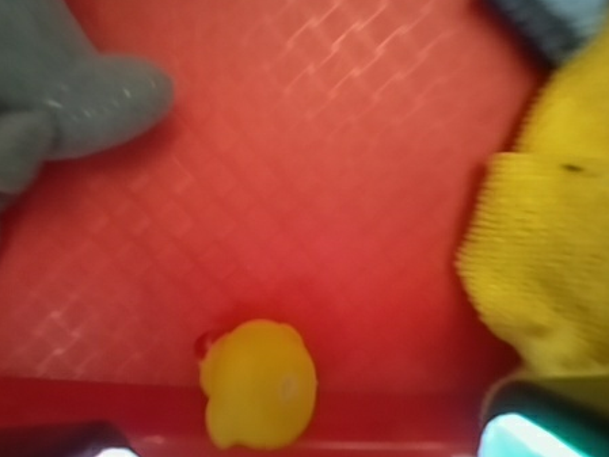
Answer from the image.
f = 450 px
Input: How do the spot at pixel x=45, y=149 and the spot at pixel x=209, y=12 compare, which is closer to the camera?
Output: The spot at pixel x=45, y=149
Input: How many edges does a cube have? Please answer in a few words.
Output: Twelve edges
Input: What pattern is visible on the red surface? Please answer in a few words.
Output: A woven, crosshatched pattern
Input: Compute the depth of the yellow duck located at x=259, y=383 in camera coordinates.
Output: 105 mm
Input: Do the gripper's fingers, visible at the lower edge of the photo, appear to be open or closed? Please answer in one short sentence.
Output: The gripper appears to be open.
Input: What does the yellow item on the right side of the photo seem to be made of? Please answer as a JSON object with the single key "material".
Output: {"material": "fabric"}
